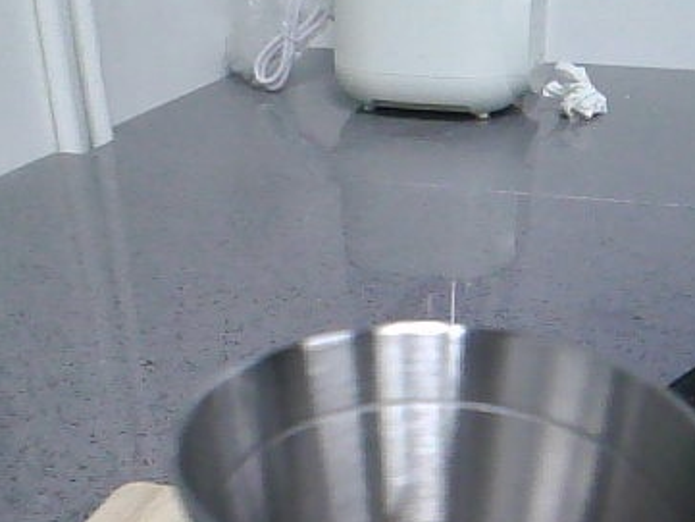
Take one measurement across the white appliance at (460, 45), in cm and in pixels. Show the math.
True size ≈ 20.2 cm
Edges: (335, 45), (538, 45)
Size in the image = 538 − 335 = 203 px
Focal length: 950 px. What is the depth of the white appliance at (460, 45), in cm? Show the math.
Depth = focal length × true size ÷ size in the image = 950 × 20.2 ÷ 203 = 94.5 cm
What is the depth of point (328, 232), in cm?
65.9
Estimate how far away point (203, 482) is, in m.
0.084
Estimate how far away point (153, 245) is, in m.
0.626
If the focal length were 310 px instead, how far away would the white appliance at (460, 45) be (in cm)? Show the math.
Depth = focal length × true size ÷ size in the image = 310 × 20.2 ÷ 203 = 30.8 cm
